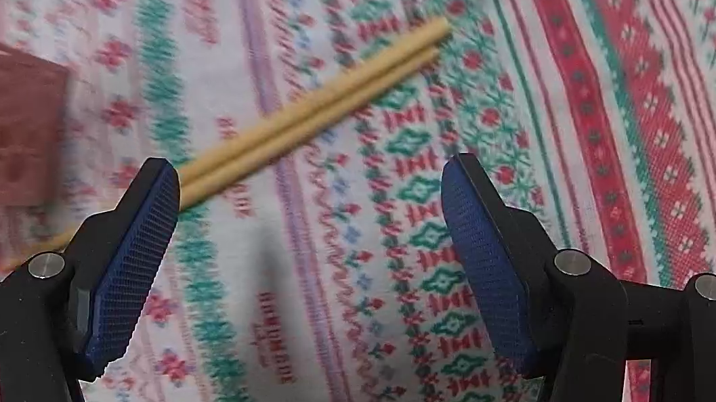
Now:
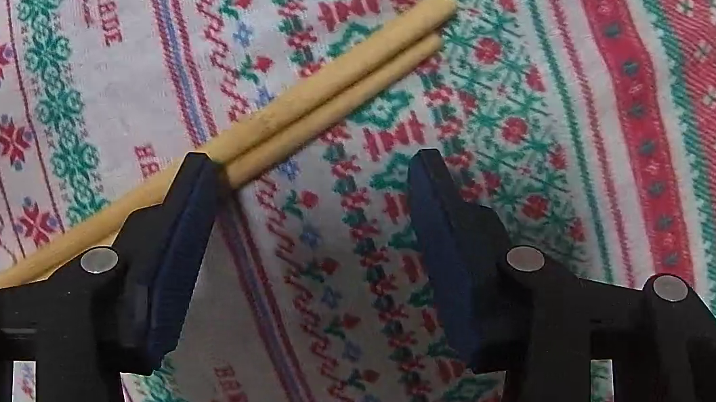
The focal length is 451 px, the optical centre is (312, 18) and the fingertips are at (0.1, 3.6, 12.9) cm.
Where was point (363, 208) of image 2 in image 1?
[379, 166]
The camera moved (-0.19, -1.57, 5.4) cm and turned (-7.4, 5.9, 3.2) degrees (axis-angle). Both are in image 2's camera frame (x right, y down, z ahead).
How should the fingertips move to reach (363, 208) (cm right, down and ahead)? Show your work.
Same point in image 1: (379, 166)
Lens distortion: small
Corrected for the turn = (379, 166) rotated by (7.4, -5.9, -3.2) degrees = (337, 100)
Shift in y = 100 - 208 = -108 px
Pixels from centre = 100 - 18 = 82 px
Depth = (focal length * move down - pixels from centre * move ahead) / shift = (451 * (-1.57) - 82 * 5.4) / (-108) = (-708.07 - 442.8) / (-108) = -1150.87 / (-108) = 10.7 cm
Right of the camera ≈ 1.3 cm
Down from the camera ≈ 4.8 cm
From the fingertips = (right, down, depth) - fingertips = (1.3, 4.8, 10.7) - (0.1, 3.6, 12.9) = (1.2, 1.2, -2.2) cm
Between the fingers? maybe
